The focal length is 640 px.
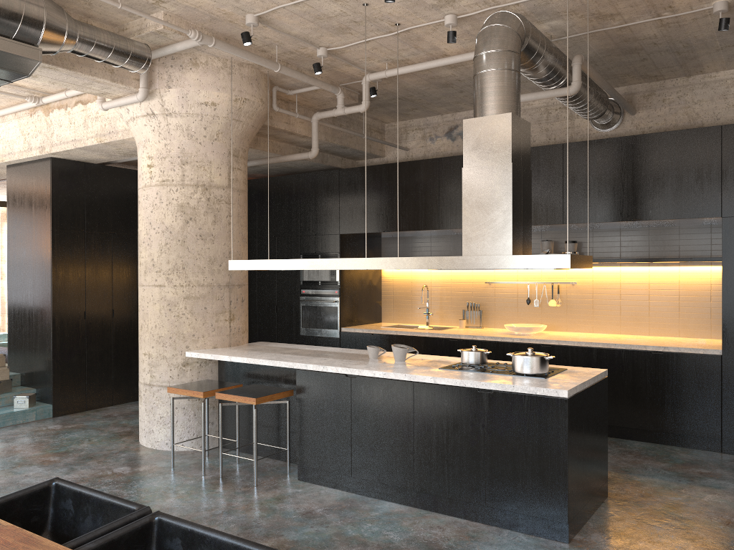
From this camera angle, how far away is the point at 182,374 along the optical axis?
19.6 feet

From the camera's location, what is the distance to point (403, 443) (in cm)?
455

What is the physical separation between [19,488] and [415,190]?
16.5 ft

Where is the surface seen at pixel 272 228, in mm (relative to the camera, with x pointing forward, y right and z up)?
(8926, -1324, 649)

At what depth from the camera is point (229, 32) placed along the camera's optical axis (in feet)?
18.4

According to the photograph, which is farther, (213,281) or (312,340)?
(312,340)

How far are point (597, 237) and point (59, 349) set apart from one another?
6423 millimetres

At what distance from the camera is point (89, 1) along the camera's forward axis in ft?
16.3

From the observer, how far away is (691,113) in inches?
271

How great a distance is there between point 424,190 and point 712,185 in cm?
303

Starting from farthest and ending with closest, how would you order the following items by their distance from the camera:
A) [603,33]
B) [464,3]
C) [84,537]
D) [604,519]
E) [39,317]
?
1. [39,317]
2. [603,33]
3. [464,3]
4. [604,519]
5. [84,537]

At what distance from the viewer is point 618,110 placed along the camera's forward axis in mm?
7213

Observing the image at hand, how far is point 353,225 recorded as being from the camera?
26.8ft

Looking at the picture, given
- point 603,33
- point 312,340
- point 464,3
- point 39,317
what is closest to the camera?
point 464,3

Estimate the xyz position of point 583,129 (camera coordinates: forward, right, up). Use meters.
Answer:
(7.54, 2.57, 1.73)

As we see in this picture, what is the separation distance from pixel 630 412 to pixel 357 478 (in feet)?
10.1

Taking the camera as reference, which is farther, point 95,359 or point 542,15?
point 95,359

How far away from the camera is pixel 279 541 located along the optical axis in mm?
3959

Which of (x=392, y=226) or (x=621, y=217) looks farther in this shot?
(x=392, y=226)

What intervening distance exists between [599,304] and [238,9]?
16.6 feet

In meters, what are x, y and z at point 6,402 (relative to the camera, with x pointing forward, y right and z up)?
(7.26, -4.12, -1.45)

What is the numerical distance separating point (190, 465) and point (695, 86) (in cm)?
643

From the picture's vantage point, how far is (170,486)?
196 inches
